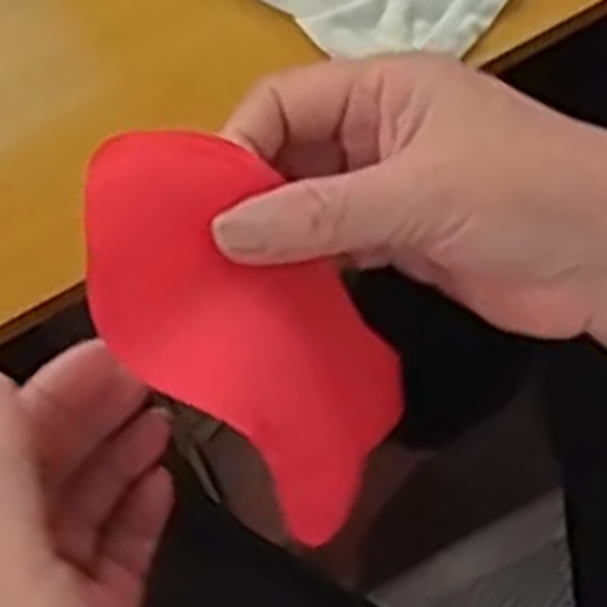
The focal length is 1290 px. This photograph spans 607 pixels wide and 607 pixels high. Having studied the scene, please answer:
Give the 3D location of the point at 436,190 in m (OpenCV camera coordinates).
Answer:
(0.035, -0.030, 0.342)

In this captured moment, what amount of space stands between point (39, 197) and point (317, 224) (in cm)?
15.4

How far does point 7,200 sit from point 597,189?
0.216 meters

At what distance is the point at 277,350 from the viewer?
35.2cm

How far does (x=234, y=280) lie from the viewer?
34.8cm

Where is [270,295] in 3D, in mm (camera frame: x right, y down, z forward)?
(-9, -2, 354)

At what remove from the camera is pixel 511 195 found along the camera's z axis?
1.128ft

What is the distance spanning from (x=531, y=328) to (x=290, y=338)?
0.237 ft

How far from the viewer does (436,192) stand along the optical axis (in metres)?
0.342

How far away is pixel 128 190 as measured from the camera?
33.2cm

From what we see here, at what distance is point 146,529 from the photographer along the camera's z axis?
39.9 centimetres

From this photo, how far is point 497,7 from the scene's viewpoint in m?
0.467

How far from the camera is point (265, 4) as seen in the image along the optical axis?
0.463 metres

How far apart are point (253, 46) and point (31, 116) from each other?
3.39 inches

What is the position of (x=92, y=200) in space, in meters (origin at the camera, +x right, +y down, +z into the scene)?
(-0.054, -0.026, 0.328)

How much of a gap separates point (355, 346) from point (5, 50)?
0.652 ft

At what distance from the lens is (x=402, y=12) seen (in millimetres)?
462
